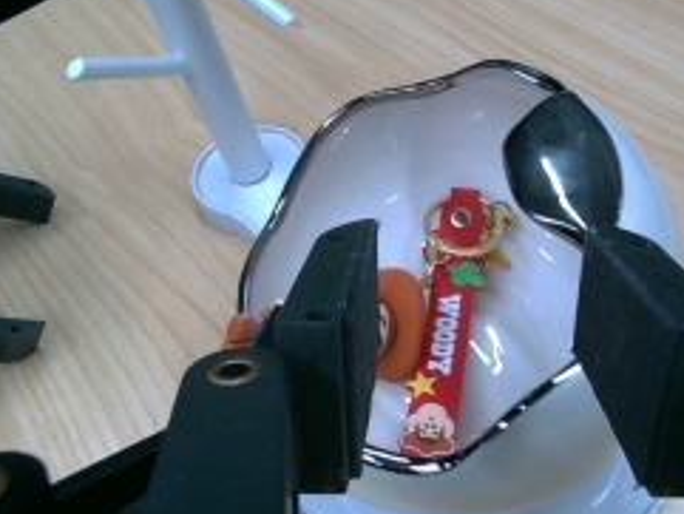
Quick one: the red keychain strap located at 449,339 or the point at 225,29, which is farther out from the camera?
point at 225,29

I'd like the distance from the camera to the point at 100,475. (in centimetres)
6.9

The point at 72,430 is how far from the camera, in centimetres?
26.9

